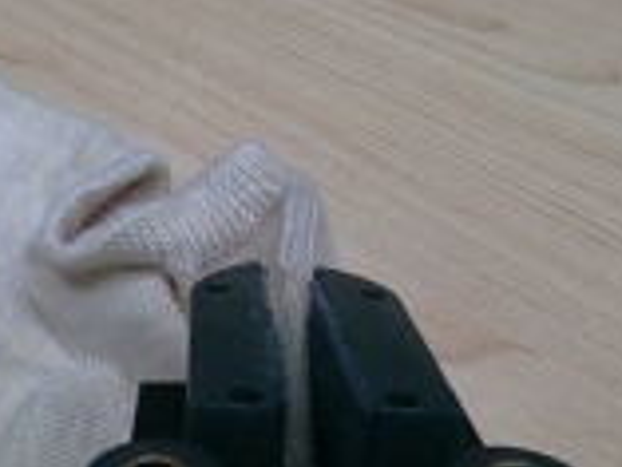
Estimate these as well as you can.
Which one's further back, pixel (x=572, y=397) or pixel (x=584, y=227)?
pixel (x=584, y=227)
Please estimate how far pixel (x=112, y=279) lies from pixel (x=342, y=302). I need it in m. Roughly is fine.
0.03
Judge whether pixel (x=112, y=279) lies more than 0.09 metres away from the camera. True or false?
True
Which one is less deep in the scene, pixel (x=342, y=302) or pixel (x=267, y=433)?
pixel (x=267, y=433)
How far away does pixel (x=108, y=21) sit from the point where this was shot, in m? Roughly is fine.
0.22
